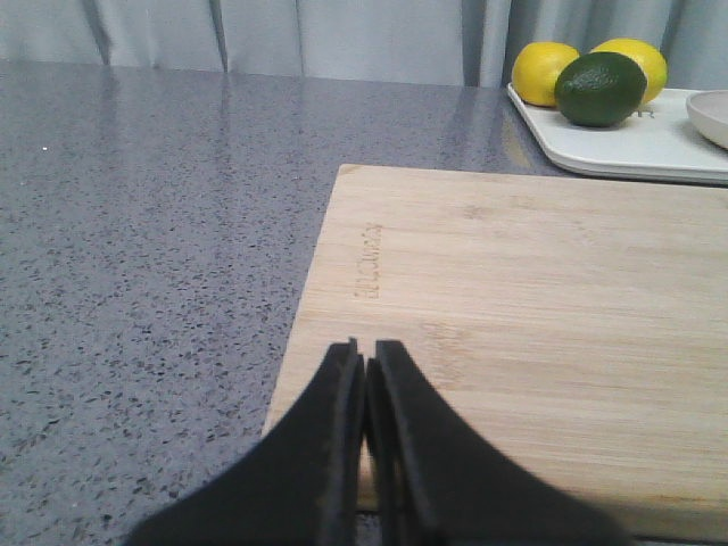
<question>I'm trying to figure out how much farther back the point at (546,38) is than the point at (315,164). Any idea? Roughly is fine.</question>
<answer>The point at (546,38) is farther by 239 mm.</answer>
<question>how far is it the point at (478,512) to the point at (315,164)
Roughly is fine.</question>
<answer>Looks like 360 mm.</answer>
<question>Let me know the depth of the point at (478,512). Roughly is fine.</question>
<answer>I'd estimate 61 mm.</answer>
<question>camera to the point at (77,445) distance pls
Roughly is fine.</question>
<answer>I'd estimate 176 mm.</answer>
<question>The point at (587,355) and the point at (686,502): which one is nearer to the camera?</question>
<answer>The point at (686,502) is the nearer one.</answer>
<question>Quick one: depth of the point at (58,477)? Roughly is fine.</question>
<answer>165 mm from the camera.</answer>
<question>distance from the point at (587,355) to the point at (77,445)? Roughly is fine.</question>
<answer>Around 174 mm, point to point.</answer>
